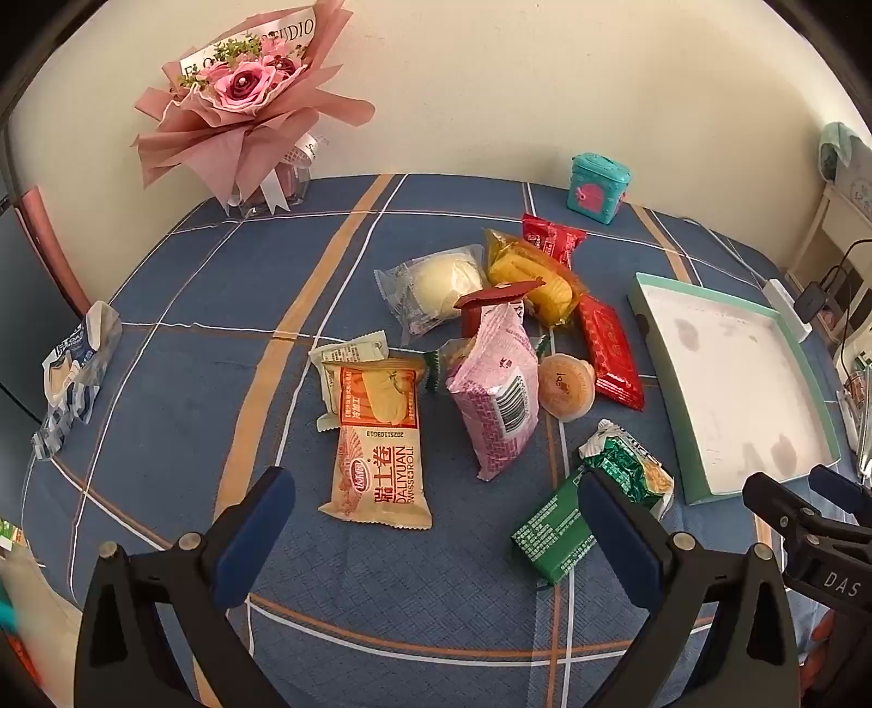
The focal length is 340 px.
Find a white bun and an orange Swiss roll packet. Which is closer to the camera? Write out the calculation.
White bun: at (436, 286), depth ≈ 26.0 cm
Orange Swiss roll packet: at (381, 440), depth ≈ 18.5 cm
Depths: 18.5 < 26.0
Answer: orange Swiss roll packet
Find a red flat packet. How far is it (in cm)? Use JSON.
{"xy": [611, 352], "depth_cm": 24.1}
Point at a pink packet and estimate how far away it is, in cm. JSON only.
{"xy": [498, 398], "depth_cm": 15.0}
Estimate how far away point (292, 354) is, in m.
0.266
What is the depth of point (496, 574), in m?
0.171
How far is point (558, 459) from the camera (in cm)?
21.4
